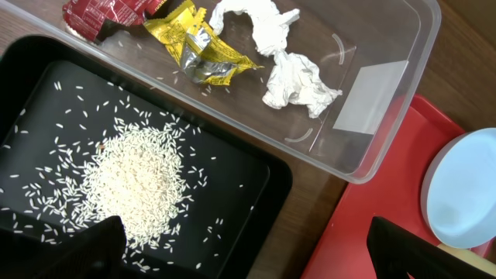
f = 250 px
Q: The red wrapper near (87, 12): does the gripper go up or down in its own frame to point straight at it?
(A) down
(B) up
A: B
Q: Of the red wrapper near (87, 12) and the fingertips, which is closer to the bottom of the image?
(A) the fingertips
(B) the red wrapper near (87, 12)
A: A
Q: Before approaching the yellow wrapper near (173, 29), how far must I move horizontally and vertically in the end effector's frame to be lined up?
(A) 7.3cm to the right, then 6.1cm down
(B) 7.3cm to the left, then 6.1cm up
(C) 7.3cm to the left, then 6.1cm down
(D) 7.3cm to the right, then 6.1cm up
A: B
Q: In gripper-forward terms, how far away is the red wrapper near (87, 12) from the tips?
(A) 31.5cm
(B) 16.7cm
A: B
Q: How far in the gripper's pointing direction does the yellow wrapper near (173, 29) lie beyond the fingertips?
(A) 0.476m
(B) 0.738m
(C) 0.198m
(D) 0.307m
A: C
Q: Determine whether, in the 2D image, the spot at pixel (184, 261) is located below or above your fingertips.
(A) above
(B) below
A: B
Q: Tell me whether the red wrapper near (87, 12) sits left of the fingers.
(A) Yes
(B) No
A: A
